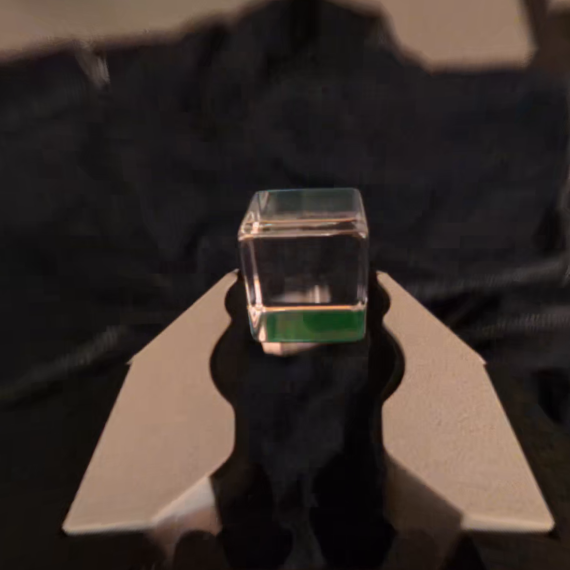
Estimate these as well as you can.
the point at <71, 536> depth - 6.0 centimetres
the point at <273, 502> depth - 27.0 centimetres
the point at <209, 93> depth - 29.1 centimetres
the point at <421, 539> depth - 5.6 centimetres
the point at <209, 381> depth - 8.8 centimetres
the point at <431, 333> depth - 10.0 centimetres
